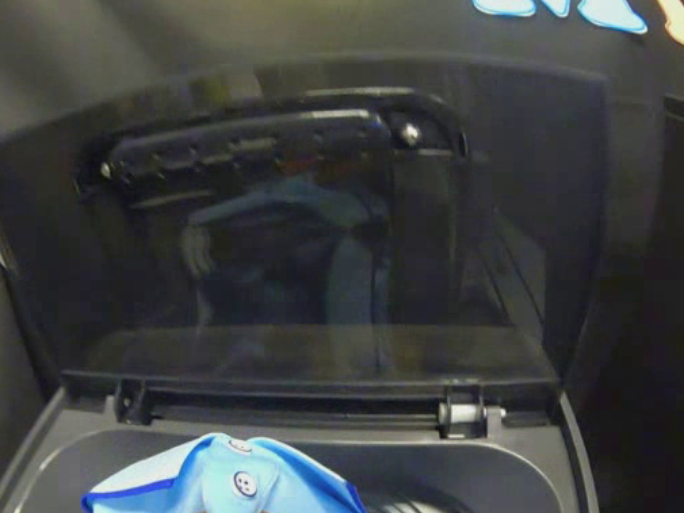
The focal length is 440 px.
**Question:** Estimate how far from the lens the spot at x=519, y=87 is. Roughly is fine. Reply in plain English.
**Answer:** Estimated at 183 mm.

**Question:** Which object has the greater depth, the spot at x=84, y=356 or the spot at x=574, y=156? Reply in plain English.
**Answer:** It's the spot at x=84, y=356.

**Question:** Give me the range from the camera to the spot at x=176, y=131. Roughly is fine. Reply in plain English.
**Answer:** The camera is 199 mm from the spot at x=176, y=131.

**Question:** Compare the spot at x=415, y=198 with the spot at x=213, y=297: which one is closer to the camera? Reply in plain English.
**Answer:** The spot at x=415, y=198 is closer to the camera.

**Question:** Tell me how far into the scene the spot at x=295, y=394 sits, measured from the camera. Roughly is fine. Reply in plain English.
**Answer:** The spot at x=295, y=394 sits about 245 mm away.

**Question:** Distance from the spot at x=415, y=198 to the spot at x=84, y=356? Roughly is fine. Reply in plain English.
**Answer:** approx 256 mm

